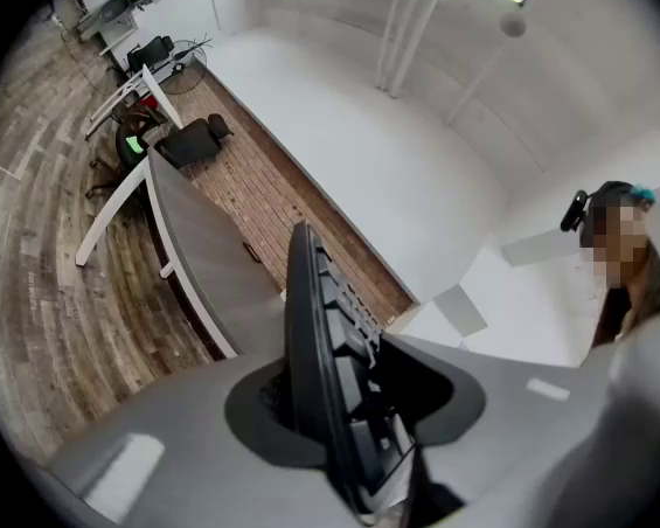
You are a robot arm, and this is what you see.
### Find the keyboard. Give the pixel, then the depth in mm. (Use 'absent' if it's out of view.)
<321, 353>, 77 mm

